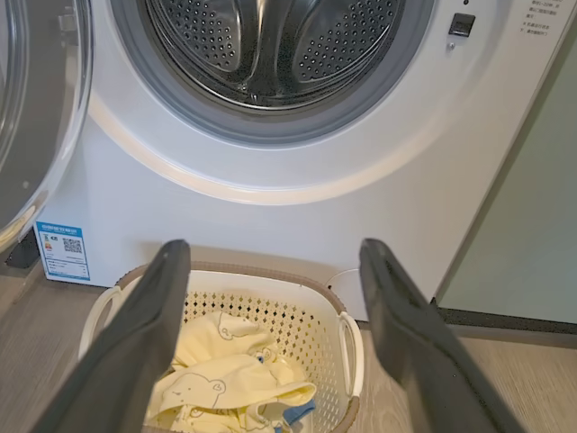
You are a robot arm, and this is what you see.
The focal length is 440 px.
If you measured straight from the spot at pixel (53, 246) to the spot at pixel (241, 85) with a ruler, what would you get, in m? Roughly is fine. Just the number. 0.37
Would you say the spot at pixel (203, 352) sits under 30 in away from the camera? Yes.
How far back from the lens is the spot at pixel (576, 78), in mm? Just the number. 476
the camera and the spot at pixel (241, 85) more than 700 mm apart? No.
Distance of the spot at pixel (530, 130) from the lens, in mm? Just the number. 515
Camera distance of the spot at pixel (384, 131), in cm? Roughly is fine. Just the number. 53
